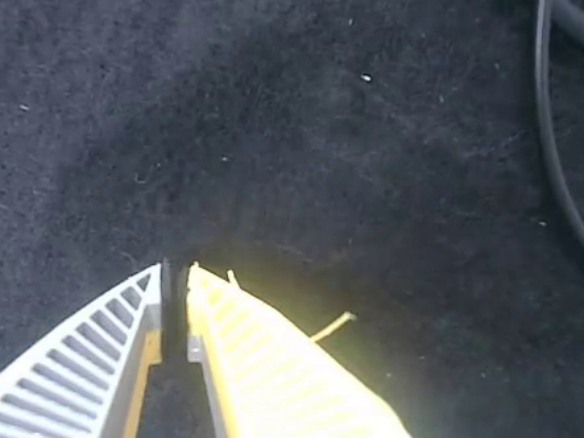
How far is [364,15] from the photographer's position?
118 mm

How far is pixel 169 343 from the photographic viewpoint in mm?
123

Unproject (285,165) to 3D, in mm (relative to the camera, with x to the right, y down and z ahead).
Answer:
(-1, -11, 121)

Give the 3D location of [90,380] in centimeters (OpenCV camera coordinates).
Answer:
(-3.1, 2.5, 9.1)

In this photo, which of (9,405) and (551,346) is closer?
(9,405)

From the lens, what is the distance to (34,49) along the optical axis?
0.374 ft

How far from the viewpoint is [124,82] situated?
4.58 inches

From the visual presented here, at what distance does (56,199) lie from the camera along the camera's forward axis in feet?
0.39

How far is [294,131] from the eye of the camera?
0.396ft

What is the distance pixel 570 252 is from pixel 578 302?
0.034 ft

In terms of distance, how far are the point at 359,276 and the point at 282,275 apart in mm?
16

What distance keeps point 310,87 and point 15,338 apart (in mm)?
80

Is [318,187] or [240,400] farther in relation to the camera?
[318,187]

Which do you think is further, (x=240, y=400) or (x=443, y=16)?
(x=443, y=16)

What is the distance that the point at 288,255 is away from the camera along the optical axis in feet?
0.41

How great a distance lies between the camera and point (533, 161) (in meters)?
0.12

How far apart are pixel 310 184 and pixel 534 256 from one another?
4.7cm

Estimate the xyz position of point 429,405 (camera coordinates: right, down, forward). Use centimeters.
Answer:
(2.8, 3.8, 13.0)

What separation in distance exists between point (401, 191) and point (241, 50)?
0.140ft

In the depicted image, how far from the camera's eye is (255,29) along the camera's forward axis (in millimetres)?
117
